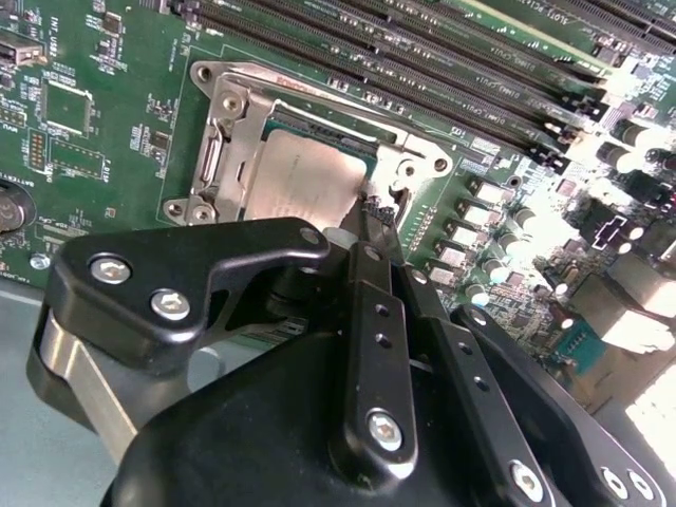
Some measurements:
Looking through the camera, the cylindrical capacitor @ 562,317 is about 7.6 inches away.
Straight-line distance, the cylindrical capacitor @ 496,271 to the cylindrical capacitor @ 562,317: 1.7 inches.
